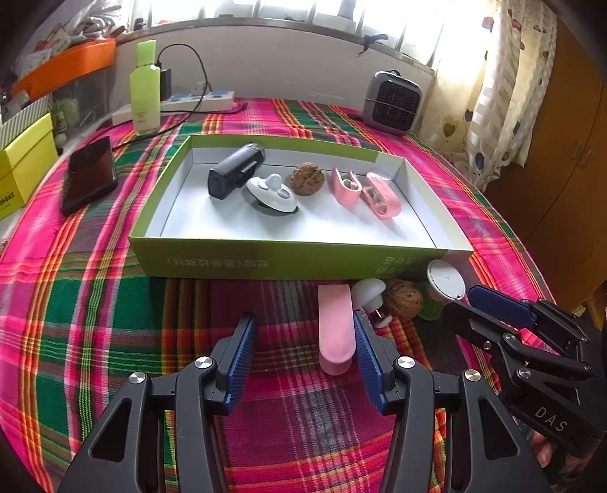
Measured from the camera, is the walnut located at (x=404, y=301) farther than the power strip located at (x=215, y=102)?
No
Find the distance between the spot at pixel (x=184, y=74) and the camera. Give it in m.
0.39 m
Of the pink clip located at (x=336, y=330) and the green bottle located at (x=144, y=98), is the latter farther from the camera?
Yes
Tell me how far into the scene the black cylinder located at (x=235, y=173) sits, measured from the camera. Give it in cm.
17 cm
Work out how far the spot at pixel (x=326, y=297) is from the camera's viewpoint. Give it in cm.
13 cm
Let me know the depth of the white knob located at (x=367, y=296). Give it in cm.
13 cm
